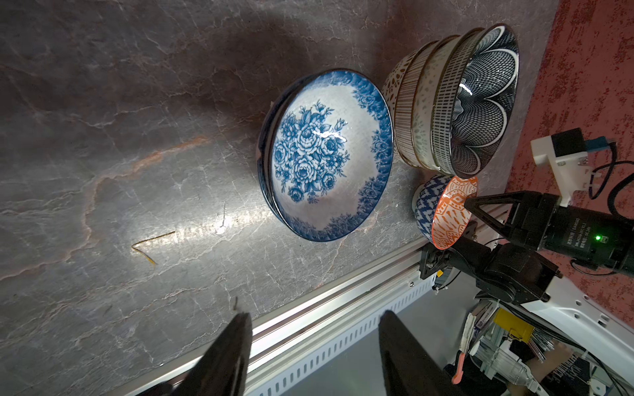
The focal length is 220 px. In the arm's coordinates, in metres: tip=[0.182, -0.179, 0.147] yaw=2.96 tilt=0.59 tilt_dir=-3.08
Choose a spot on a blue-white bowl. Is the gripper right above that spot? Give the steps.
Blue-white bowl: pixel (326, 154)
Spot straight below the gripper: (232, 211)
Error right in the image ≈ 0.084 m
Error up in the image ≈ 0.044 m
Image right, in the arm's axes = (cos(yaw), sin(yaw)) = (cos(2.96), sin(2.96)) = (-0.984, 0.181)
Image up, in the arm's axes = (-sin(yaw), cos(yaw)) = (-0.181, -0.984)
Move = error right × image right + error up × image up = 0.084 × (-0.984, 0.181) + 0.044 × (-0.181, -0.984) = (-0.091, -0.028) m
New position = tip + move = (0.182, -0.179) + (-0.091, -0.028) = (0.091, -0.207) m
Length of the move = √((-0.091)² + (-0.028)²) = 0.095 m
Lined up (within 0.02 m)? 0.095 ≥ 0.02, so no
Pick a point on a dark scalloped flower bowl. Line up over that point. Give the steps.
Dark scalloped flower bowl: pixel (480, 102)
Spot straight below the gripper: (232, 211)
Error right in the image ≈ 0.238 m
Error up in the image ≈ 0.088 m
Image right, in the arm's axes = (cos(yaw), sin(yaw)) = (cos(2.96), sin(2.96)) = (-0.984, 0.181)
Image up, in the arm's axes = (-sin(yaw), cos(yaw)) = (-0.181, -0.984)
Move = error right × image right + error up × image up = 0.238 × (-0.984, 0.181) + 0.088 × (-0.181, -0.984) = (-0.250, -0.044) m
New position = tip + move = (0.182, -0.179) + (-0.250, -0.044) = (-0.068, -0.223) m
Length of the move = √((-0.250)² + (-0.044)²) = 0.254 m
Lined up already (within 0.02 m)? 0.254 ≥ 0.02, so no
